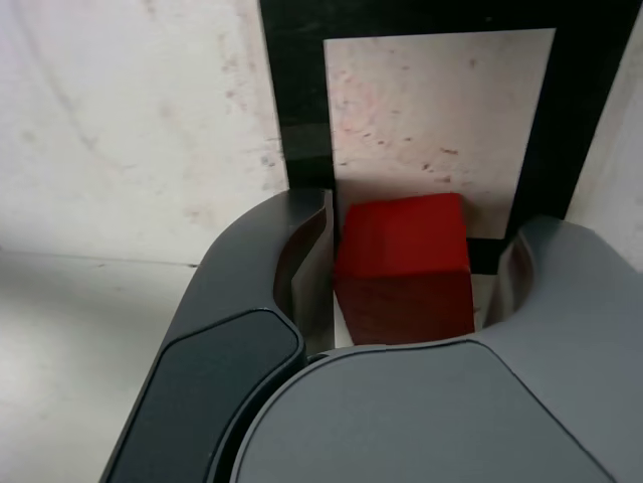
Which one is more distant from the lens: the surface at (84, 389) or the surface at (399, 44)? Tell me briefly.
the surface at (84, 389)

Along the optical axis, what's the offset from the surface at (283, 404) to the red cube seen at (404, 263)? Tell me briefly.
5.2 centimetres farther.

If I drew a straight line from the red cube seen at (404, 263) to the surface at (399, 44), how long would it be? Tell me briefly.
About 5.9 centimetres, straight-line.

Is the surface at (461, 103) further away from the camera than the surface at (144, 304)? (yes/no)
No

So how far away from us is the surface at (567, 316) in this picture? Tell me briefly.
Looks like 6.7 centimetres.

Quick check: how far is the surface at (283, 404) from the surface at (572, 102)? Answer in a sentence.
I'd say 10.8 centimetres.

